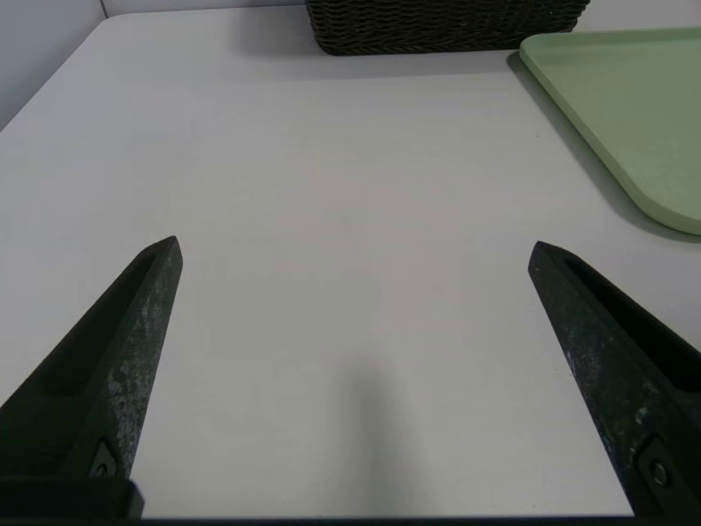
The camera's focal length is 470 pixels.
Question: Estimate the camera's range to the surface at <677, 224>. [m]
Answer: about 0.260 m

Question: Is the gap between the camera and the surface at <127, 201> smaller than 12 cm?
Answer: nope

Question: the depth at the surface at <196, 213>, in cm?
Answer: about 27.4 cm

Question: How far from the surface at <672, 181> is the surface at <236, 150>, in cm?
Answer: about 27.5 cm

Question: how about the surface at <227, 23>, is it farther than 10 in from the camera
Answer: yep

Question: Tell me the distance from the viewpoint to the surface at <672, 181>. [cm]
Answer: about 29.2 cm

